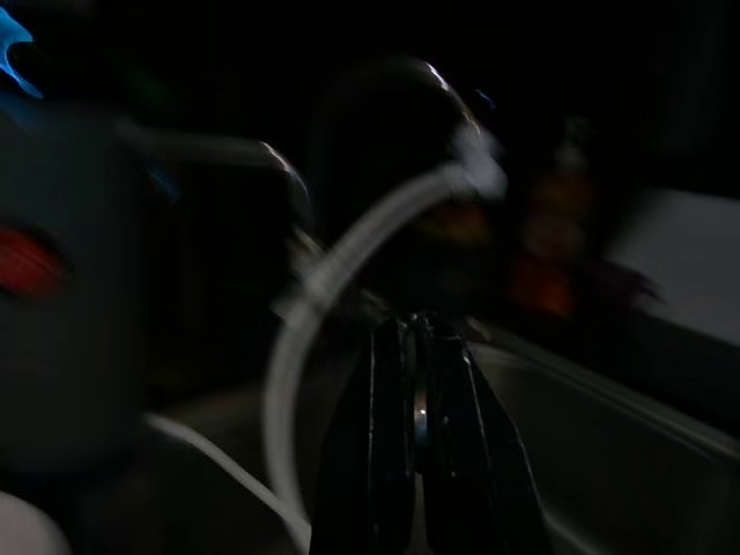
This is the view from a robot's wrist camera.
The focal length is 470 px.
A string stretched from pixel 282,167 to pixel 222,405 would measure 253 millimetres.
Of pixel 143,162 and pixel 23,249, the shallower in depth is pixel 23,249.
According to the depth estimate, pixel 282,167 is 298 millimetres from the camera.
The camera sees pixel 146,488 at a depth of 371 millimetres.
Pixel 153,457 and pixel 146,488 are 24 millimetres apart.
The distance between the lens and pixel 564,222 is 649 millimetres.
